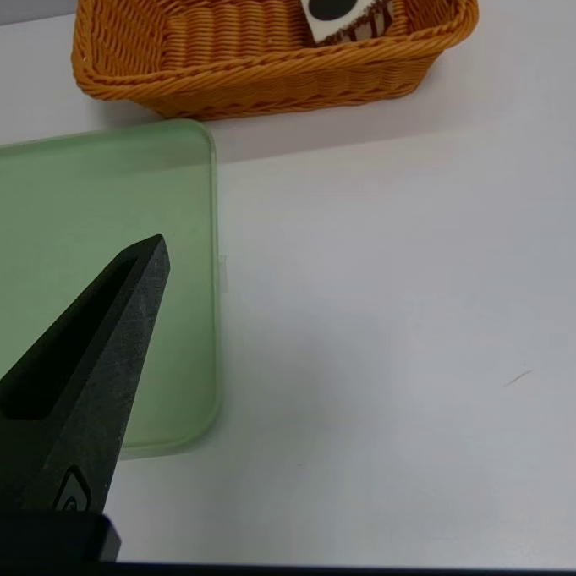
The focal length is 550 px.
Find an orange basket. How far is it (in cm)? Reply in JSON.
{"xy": [194, 46], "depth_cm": 50.2}
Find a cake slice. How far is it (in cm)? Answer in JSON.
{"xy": [348, 4], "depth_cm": 42.4}
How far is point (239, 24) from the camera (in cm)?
50.6
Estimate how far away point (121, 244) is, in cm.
43.4
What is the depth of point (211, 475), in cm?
35.8
